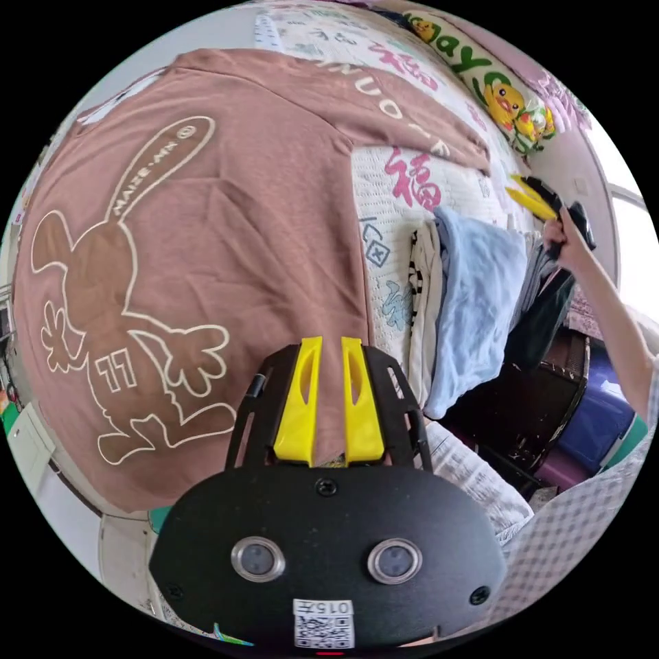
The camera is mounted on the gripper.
(1) Judging from the image, how far is the pink long sleeve at pixel (205, 274) from the spot at pixel (181, 233) (centimeters)? Tell me briefly.
Solution: approx 5.0 cm
(2) Give the depth of the quilted bedspread at pixel (405, 199) relative to the camera. Use centimeters. Tell me briefly.
Solution: Roughly 22.2 cm from the viewpoint.
(3) From where the camera sits, does the pale blue towel at pixel (474, 302) lie nearer than the pink long sleeve at pixel (205, 274)?
Solution: No
(4) How far is it from the pale blue towel at pixel (474, 302) over to the spot at pixel (171, 329) (centimeters)? Tell me briefly.
Solution: Best guess: 40.0 cm.
(5) please estimate depth for the spot at pixel (181, 233)
Use centimeters. Tell me briefly.
Solution: Maybe 13.2 cm.
